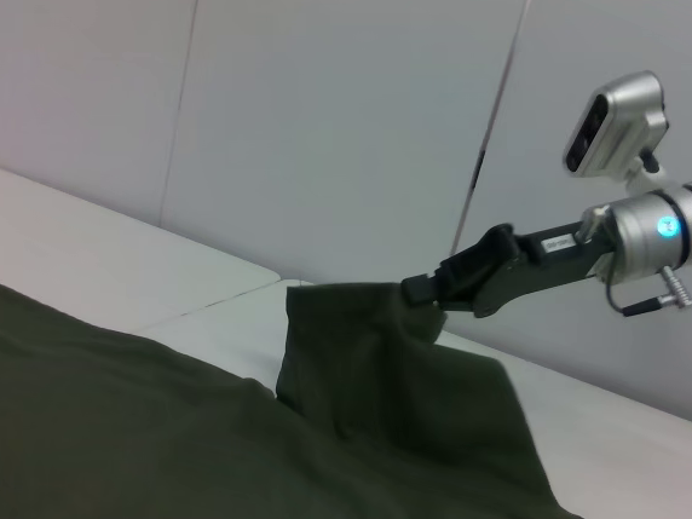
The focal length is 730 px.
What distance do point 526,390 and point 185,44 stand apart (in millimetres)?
573

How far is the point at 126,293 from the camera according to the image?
27.40 inches

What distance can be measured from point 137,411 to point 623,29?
587 mm

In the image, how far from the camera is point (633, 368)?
2.597 ft

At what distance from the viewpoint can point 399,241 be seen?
85.6 cm

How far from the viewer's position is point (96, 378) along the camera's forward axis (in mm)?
519

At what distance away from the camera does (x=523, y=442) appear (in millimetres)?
497

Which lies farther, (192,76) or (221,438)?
(192,76)

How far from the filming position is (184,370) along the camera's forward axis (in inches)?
21.78

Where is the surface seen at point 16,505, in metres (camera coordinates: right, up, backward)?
(-0.168, -0.125, -0.373)

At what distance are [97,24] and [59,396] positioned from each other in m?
0.621

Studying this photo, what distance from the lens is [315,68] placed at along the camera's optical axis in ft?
2.818

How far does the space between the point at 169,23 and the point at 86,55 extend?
132 millimetres

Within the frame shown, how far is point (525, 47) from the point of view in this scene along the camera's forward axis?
77.8cm

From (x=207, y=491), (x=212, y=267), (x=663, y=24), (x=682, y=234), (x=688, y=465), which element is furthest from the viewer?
(x=212, y=267)

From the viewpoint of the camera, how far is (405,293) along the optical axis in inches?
20.36

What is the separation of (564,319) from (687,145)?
213mm

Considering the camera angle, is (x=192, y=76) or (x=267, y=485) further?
(x=192, y=76)

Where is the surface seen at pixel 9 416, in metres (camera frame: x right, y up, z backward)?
(-0.206, -0.096, -0.448)

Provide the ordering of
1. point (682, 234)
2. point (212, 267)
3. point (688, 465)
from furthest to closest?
point (212, 267) → point (688, 465) → point (682, 234)

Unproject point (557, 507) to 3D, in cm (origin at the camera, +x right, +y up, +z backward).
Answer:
(13.6, -16.1, -48.2)

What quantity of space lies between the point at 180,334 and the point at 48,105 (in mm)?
519

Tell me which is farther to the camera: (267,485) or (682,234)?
(682,234)
